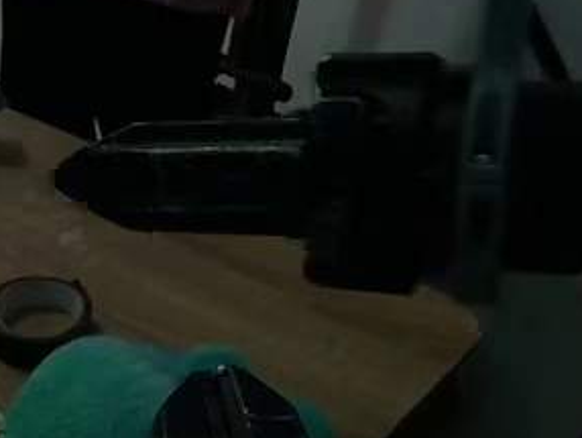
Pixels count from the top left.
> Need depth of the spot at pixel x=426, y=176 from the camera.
0.221 m
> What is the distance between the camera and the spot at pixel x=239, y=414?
0.087 m
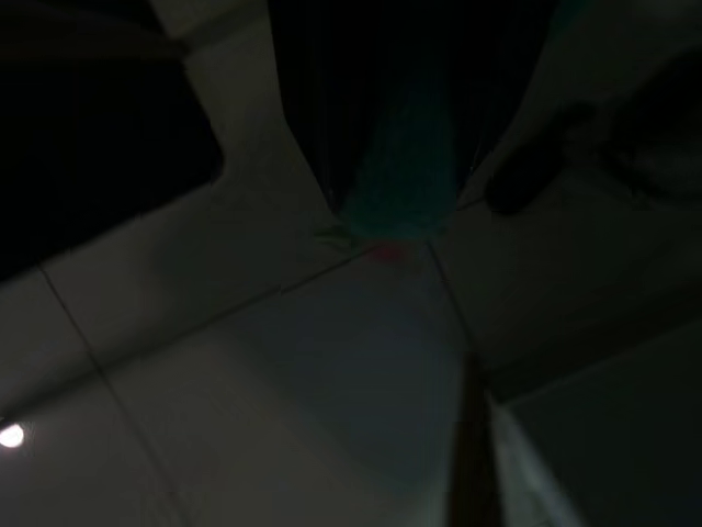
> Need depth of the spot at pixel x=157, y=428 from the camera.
0.784 m
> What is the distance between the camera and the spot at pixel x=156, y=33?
0.637 m
